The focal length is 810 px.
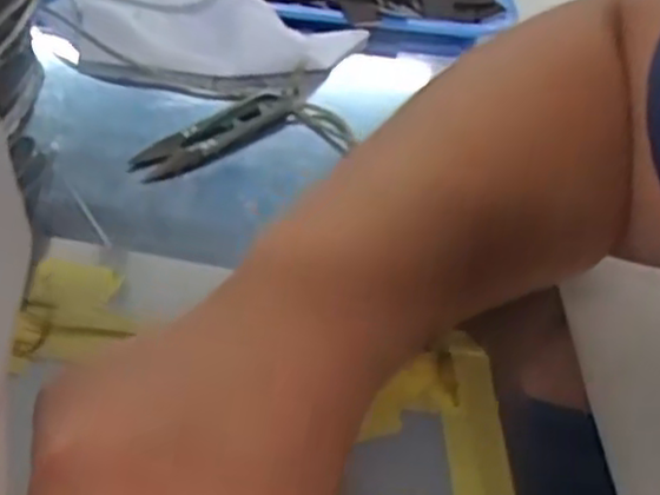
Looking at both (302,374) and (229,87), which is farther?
(229,87)

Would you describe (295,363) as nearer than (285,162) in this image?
Yes

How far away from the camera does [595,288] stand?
17.73 inches

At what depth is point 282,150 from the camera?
438 mm

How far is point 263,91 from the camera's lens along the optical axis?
46.7 cm

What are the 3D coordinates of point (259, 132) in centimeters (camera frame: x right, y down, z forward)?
(-3.9, -6.0, 44.4)

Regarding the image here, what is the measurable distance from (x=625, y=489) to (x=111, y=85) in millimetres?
328

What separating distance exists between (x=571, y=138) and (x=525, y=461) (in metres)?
0.18

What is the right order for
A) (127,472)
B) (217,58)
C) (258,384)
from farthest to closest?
(217,58), (258,384), (127,472)

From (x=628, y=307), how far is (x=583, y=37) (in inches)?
5.73

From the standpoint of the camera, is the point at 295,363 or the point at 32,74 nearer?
the point at 295,363

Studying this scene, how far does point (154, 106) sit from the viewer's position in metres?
0.45

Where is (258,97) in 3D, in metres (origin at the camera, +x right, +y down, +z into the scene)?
(-0.041, -0.082, 0.463)

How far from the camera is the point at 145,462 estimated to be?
20.4 cm

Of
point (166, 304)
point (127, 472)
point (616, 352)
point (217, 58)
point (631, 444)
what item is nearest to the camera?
point (127, 472)

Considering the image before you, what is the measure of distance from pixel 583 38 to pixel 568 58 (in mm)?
15

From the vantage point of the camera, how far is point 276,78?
0.48 m

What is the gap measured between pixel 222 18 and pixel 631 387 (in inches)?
11.77

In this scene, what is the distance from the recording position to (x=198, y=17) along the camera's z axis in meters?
0.49

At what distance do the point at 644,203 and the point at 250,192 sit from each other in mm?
174

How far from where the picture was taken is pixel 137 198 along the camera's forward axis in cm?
39.4

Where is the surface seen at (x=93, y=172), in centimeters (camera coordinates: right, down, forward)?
(-11.9, -3.8, 40.3)

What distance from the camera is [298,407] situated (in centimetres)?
23.0
